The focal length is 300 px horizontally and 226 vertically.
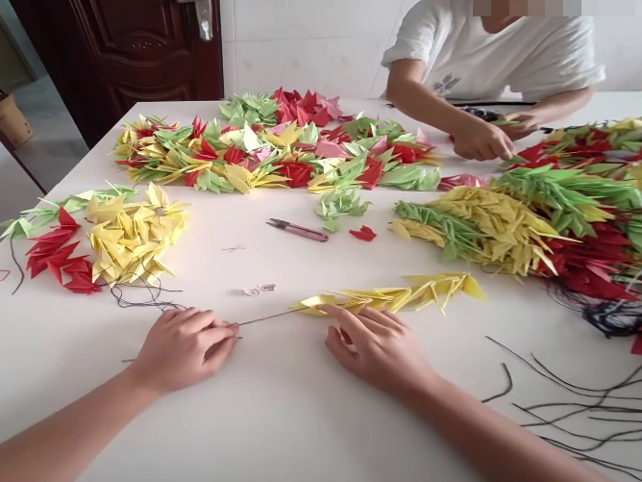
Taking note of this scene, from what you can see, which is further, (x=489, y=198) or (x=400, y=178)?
(x=400, y=178)

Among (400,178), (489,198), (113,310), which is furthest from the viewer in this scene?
(400,178)

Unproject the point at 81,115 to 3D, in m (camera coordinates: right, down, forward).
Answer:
(-1.448, -1.042, 1.490)

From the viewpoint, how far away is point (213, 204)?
0.531m

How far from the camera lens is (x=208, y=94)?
63.19 inches

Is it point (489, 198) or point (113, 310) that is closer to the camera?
point (113, 310)

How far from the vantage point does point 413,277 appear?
490 millimetres

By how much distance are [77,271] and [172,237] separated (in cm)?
15.7

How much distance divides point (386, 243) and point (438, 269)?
0.082m

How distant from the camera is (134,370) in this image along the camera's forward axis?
272 mm

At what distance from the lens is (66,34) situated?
44.54 inches

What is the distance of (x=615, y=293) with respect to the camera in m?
0.515

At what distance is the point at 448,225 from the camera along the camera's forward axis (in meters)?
0.524

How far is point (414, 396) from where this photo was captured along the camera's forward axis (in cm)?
33.7

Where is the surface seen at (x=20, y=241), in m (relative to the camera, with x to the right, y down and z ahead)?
(-0.505, 0.005, 0.390)

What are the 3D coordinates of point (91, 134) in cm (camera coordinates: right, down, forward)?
(-149.7, -95.2, 164.0)

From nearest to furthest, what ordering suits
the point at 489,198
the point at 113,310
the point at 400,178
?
the point at 113,310, the point at 489,198, the point at 400,178

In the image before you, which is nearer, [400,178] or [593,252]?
[593,252]

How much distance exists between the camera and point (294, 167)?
1.969 ft

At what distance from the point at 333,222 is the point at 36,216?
52.8 cm

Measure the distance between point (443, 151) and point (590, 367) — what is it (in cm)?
53.8

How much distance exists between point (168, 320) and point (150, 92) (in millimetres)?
1873

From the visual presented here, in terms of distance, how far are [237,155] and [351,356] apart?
48.9 centimetres
